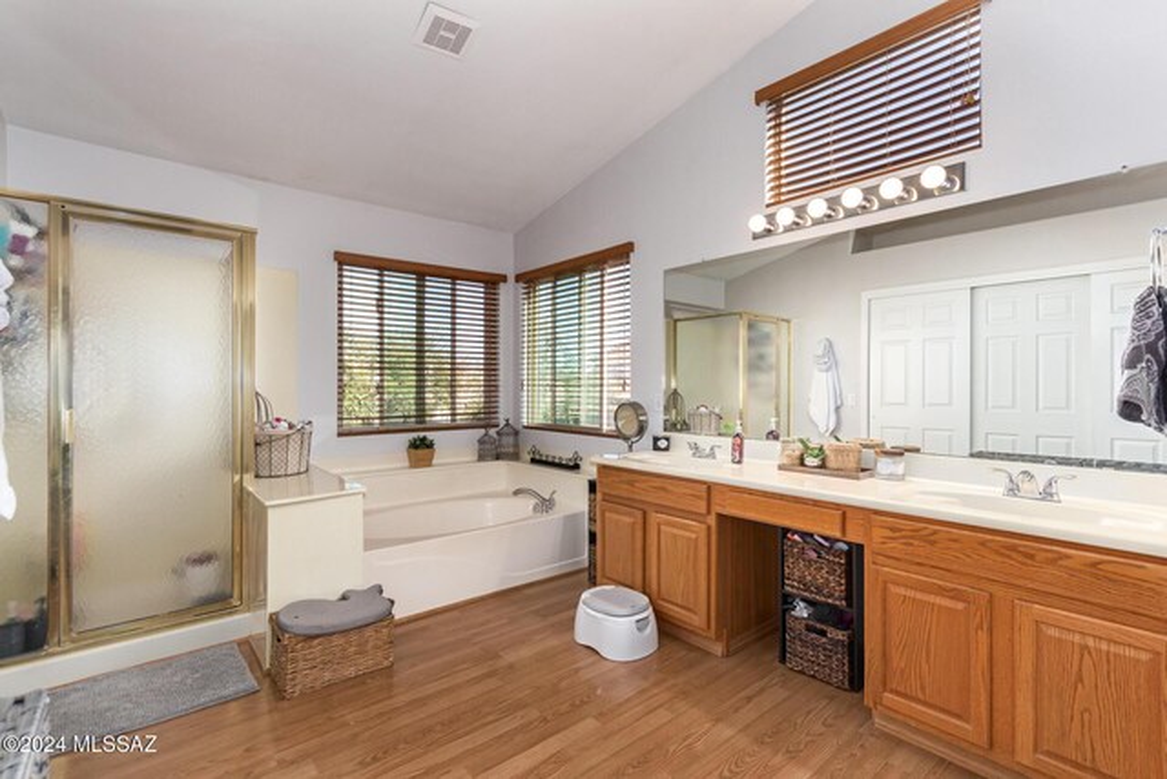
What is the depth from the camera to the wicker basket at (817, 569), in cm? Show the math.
Opposite edges: (787, 533), (848, 606)
Real span across the line of sight ≈ 40.6 cm
Apparent span = sqrt((848 - 787)^2 + (606 - 533)^2) = 95 px
Focal length ≈ 560 px
Depth = focal length * real span / apparent span = 560 * 40.6 / 95 = 239.3 cm
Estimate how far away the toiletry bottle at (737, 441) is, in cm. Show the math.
Opposite edges: (739, 419), (737, 464)
Real span across the line of sight ≈ 24.5 cm
Apparent span = sqrt((739 - 737)^2 + (464 - 419)^2) = 45 px
Depth = focal length * real span / apparent span = 560 * 24.5 / 45 = 304.9 cm
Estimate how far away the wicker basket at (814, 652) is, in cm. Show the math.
Opposite edges: (787, 615), (850, 690)
Real span across the line of sight ≈ 41.8 cm
Apparent span = sqrt((850 - 787)^2 + (690 - 615)^2) = 98 px
Depth = focal length * real span / apparent span = 560 * 41.8 / 98 = 238.9 cm
